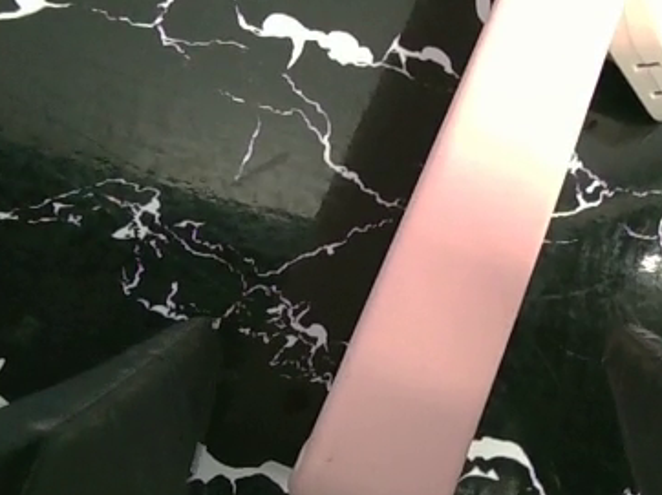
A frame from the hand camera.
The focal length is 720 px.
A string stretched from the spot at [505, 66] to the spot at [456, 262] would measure 4.5 cm.
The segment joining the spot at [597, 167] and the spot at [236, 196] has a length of 10.8 cm.
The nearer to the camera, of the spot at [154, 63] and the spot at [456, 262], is the spot at [456, 262].
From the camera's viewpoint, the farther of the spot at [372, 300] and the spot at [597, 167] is the spot at [597, 167].
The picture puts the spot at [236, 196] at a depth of 16.7 cm.
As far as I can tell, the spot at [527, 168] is 14.1 cm from the camera.
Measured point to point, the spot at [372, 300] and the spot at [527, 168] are 4.2 cm apart.
